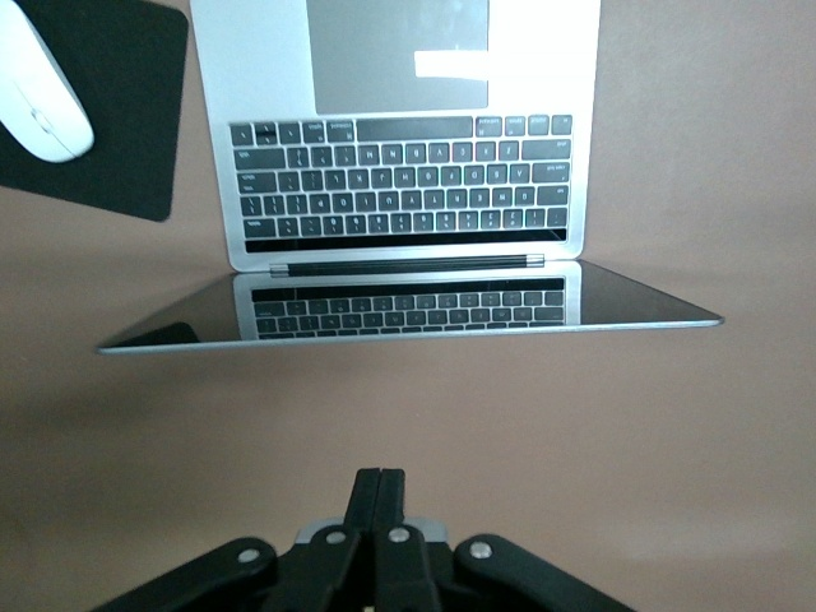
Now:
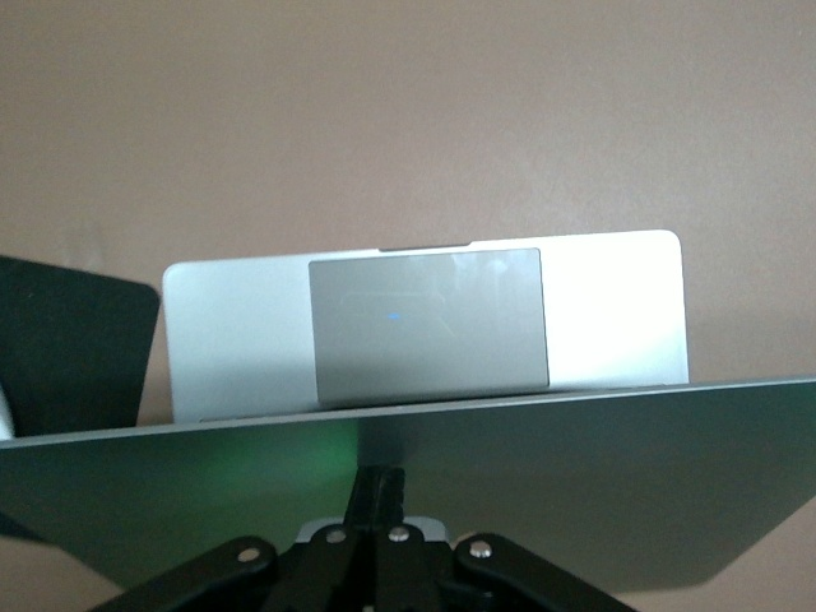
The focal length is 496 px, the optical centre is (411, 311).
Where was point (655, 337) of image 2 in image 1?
[572, 74]
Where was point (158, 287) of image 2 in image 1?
[186, 11]
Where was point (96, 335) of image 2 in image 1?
[142, 52]
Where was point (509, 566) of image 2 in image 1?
on the gripper
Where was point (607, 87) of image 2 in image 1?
out of view
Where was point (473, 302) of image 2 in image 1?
[434, 37]
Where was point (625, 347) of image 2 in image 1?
[548, 81]
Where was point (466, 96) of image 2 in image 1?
out of view
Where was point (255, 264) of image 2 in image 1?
out of view
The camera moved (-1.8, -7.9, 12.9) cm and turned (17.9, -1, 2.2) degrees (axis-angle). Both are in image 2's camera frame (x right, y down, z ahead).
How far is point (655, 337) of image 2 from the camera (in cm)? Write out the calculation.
Match in image 1: (572, 74)
Lens distortion: small
With the camera's turn undone = (572, 74) rotated by (-17.9, 1, -2.2) degrees = (561, 238)
Shift in y = 238 - 337 = -99 px
Pixels from centre = 238 - 311 = -73 px
Depth = (focal length * move down - pixels from centre * move ahead) / shift = (496 * (-7.9) - (-73) * 12.9) / (-99) = (-3918.4 - (-941.7)) / (-99) = -2976.7 / (-99) = 30.1 cm
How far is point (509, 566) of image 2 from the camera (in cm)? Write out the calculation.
Match in image 1: it moves with the camera, so can't triangulate
Depth by eye: about 10.2 cm
